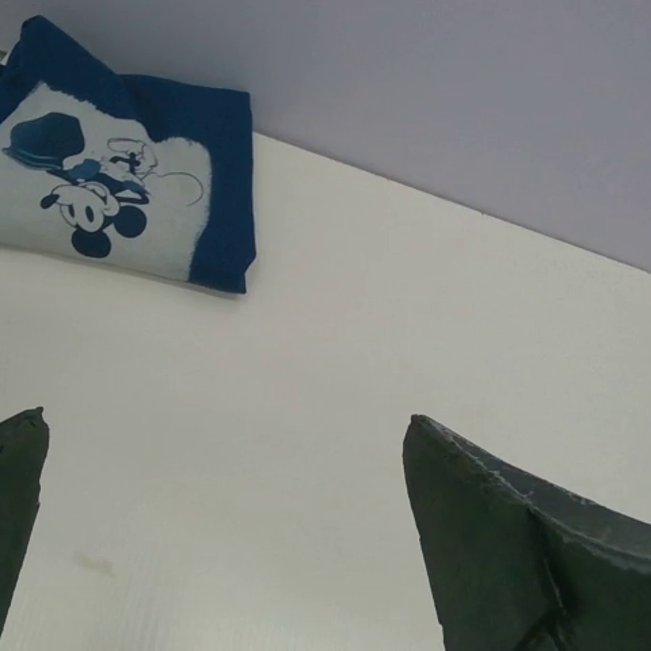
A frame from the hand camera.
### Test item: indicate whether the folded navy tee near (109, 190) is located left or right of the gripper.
Left

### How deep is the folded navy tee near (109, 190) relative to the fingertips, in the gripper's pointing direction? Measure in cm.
29.3 centimeters

